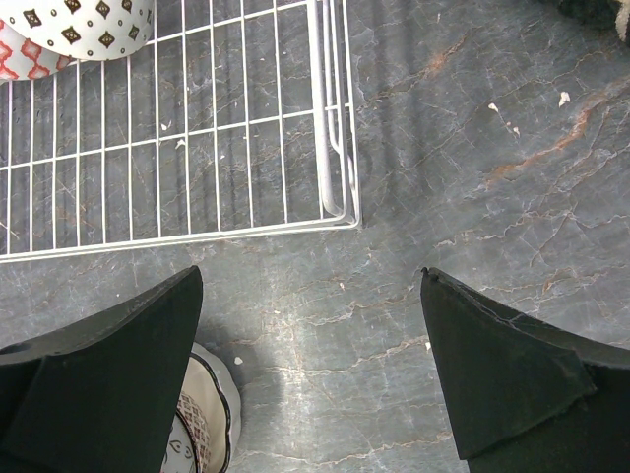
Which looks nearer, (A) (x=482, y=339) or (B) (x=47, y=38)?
(A) (x=482, y=339)

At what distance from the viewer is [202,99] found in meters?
0.352

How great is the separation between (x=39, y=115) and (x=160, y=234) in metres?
0.198

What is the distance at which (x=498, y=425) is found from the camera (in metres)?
0.088

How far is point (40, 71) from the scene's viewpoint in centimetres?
31.9

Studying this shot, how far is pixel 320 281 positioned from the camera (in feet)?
1.032

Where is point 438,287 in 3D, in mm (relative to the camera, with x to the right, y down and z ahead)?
(41, 17, 128)

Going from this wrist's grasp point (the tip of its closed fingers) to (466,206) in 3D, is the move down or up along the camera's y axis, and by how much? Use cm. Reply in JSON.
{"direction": "up", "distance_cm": 4.0}

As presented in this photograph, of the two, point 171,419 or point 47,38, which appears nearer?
point 171,419

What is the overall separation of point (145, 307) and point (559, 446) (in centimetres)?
9.7

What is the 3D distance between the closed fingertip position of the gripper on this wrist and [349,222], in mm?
155

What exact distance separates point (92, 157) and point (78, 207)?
52 millimetres

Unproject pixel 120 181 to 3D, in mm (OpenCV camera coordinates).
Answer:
(-188, -54, 370)

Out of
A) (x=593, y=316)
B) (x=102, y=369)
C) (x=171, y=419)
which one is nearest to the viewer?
(x=102, y=369)

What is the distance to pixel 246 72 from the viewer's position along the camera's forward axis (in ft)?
1.122

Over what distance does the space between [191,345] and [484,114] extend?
0.266 m

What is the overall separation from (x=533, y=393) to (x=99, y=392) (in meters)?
0.087

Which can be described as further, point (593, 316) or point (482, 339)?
point (593, 316)

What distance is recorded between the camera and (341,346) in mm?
307

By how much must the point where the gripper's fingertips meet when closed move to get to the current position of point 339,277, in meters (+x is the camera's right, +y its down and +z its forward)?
(0.021, 0.015, 0.161)

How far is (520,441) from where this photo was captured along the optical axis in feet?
0.262

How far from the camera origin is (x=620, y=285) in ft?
0.856

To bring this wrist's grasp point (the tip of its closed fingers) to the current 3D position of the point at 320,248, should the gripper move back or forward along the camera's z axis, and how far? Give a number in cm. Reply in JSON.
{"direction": "forward", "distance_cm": 16.7}

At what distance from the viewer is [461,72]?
0.296 meters

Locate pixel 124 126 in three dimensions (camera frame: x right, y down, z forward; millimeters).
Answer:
(-186, -108, 372)

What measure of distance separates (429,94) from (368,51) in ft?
0.206

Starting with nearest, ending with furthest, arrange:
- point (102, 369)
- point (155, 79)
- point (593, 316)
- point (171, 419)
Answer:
point (102, 369) → point (171, 419) → point (593, 316) → point (155, 79)
